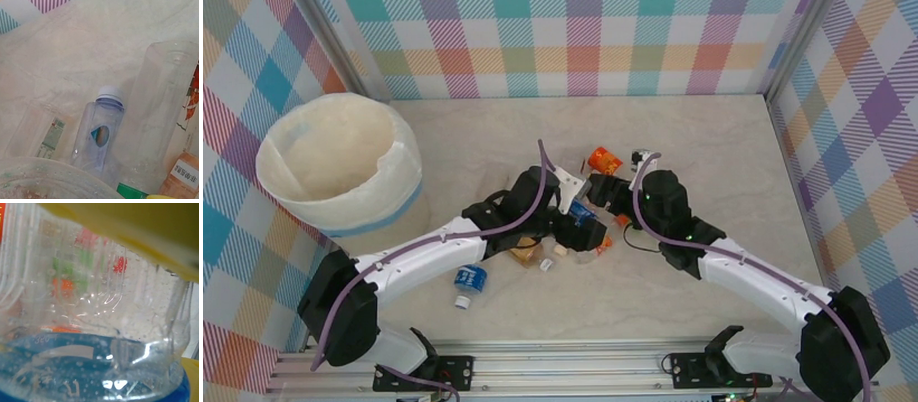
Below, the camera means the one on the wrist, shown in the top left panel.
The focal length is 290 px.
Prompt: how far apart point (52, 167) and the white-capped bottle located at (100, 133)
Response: Roughly 23.6cm.

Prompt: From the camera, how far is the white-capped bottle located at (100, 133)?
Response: Roughly 33.2cm.

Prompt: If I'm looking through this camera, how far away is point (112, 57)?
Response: Roughly 44.8cm.

